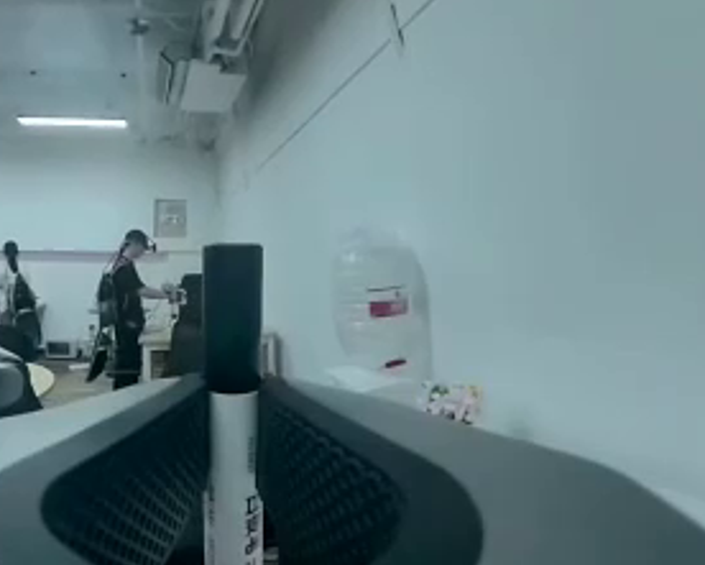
In this picture, how far from the camera is the spot at pixel <118, 1>?
Approximately 2.03 metres.

Report the depth value at the marker @ <236, 533>.
Maybe 0.11 metres.

Give me the depth of the spot at pixel <57, 131>.
It's roughly 3.66 metres from the lens.

Work out how far the spot at pixel <29, 77> is from the marker @ <236, 533>.
~4.63 metres

